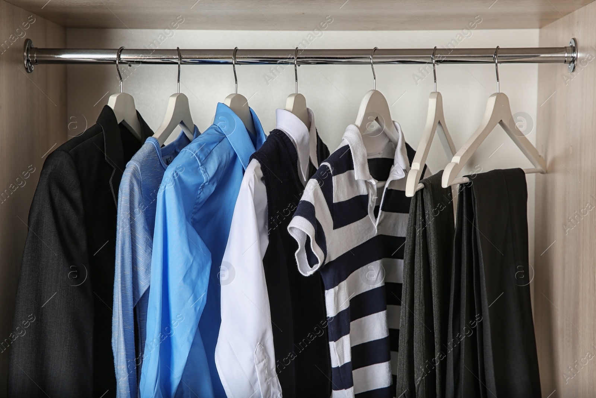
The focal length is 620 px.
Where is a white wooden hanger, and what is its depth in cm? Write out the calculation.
Location: (428, 138)
Edges: (413, 195), (436, 47)
Span in the image = sqrt((436 - 413)^2 + (195 - 47)^2) = 150 px
Real span ≈ 24.9 cm
Distance = focal length * real span / span in the image = 620 * 24.9 / 150 = 102.9 cm
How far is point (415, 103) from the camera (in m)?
1.21
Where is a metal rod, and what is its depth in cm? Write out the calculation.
Location: (303, 56)
Edges: (23, 56), (574, 56)
Span in the image = 574 - 23 = 551 px
Real span ≈ 91.6 cm
Distance = focal length * real span / span in the image = 620 * 91.6 / 551 = 103.1 cm
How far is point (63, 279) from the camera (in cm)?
88.1
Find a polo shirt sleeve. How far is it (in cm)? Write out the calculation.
Location: (314, 222)
Edges: (306, 275), (322, 163)
Span in the image = sqrt((322 - 306)^2 + (275 - 163)^2) = 113 px
Real span ≈ 16.9 cm
Distance = focal length * real span / span in the image = 620 * 16.9 / 113 = 92.7 cm
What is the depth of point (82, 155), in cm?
91.8
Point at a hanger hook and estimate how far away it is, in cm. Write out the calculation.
Location: (496, 66)
Edges: (496, 46), (497, 92)
Span in the image = sqrt((497 - 496)^2 + (92 - 46)^2) = 46 px
Real span ≈ 7.7 cm
Distance = focal length * real span / span in the image = 620 * 7.7 / 46 = 103.8 cm
